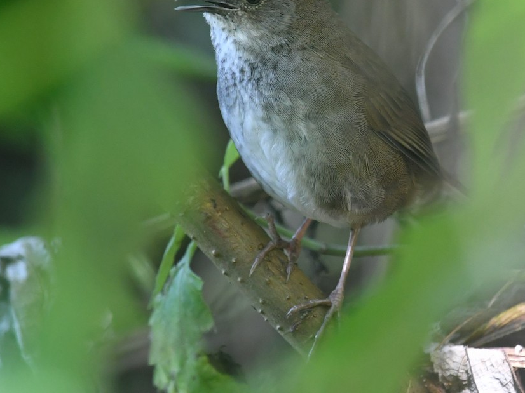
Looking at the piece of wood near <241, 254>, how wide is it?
1.4 cm.
